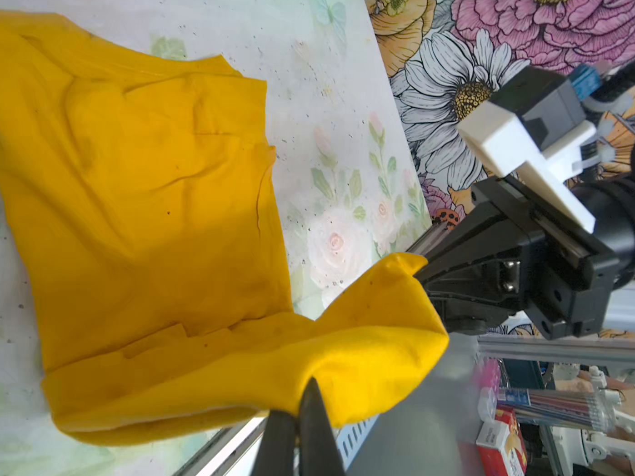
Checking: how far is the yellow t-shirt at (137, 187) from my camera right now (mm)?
around 221 mm

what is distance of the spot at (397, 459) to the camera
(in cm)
around 44.2 cm

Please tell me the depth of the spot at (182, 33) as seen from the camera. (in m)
around 0.289 m

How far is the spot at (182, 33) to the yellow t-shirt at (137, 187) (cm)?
around 16.9 cm

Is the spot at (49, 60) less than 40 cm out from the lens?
yes

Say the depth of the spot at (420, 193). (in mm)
around 672 mm

